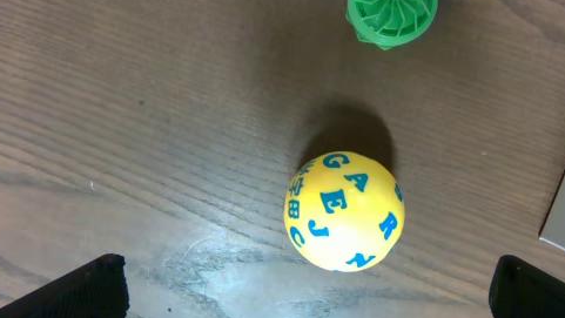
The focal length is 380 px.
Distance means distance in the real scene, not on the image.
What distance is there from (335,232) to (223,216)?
91 mm

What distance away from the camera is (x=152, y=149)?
24.8cm

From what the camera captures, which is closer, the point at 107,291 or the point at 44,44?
the point at 107,291

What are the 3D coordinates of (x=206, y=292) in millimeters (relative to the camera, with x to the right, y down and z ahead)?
(-49, 87, 255)

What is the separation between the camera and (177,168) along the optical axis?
248mm

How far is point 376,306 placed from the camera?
25.3 cm

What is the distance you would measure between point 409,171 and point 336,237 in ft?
0.28

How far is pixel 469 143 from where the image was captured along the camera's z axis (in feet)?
0.79

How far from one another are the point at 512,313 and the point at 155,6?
24.2cm

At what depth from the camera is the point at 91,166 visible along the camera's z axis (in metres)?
0.25

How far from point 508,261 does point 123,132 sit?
0.23 meters

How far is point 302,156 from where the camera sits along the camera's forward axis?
0.24m

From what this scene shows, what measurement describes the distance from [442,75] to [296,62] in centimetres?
9.4

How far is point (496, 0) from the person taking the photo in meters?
0.23

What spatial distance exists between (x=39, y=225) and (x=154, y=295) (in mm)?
86

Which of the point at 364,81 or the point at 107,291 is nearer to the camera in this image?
the point at 107,291

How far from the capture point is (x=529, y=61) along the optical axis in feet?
0.77

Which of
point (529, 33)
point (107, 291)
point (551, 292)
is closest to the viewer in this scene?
point (551, 292)

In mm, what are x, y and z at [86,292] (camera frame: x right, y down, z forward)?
(-41, 28, 83)

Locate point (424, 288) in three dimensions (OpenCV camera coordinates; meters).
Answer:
(0.094, 0.085, 0.251)

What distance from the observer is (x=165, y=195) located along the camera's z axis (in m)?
0.25

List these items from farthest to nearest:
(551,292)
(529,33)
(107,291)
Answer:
(529,33) > (107,291) > (551,292)

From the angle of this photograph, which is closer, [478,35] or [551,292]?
[551,292]
